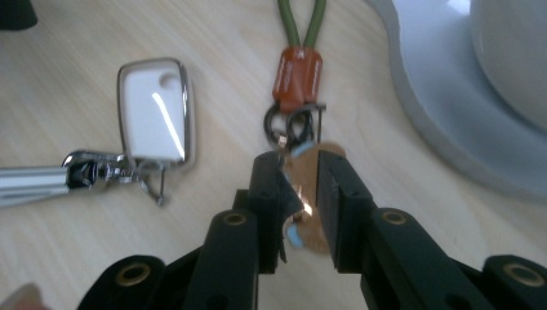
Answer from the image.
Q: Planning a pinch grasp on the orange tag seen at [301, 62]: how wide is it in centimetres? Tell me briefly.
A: The orange tag seen at [301, 62]: about 2.4 cm.
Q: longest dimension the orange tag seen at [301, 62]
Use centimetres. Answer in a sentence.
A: I'd guess 3.8 cm.
